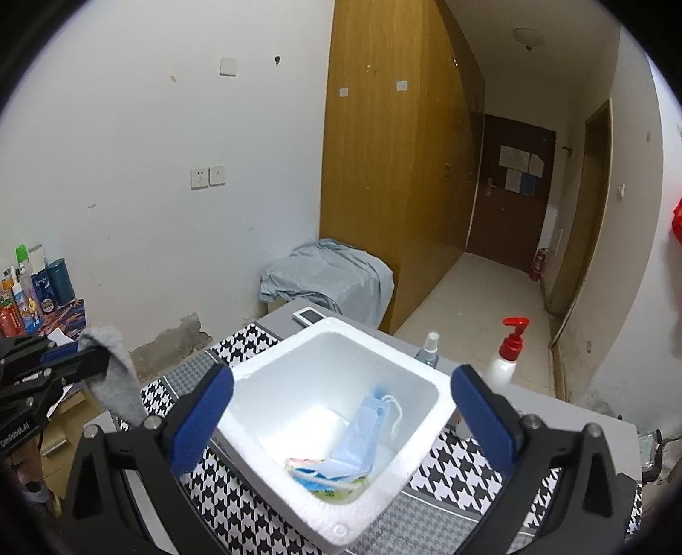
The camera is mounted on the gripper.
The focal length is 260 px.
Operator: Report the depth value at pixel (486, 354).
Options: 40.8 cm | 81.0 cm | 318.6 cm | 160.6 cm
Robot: 160.6 cm
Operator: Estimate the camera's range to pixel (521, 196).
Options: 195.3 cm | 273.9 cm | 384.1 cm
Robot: 273.9 cm
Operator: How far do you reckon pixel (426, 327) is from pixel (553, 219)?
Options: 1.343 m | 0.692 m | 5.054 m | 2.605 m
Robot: 2.605 m
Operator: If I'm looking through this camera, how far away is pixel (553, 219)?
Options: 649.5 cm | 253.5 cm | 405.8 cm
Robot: 253.5 cm
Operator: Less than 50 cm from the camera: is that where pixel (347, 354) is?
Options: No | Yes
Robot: Yes
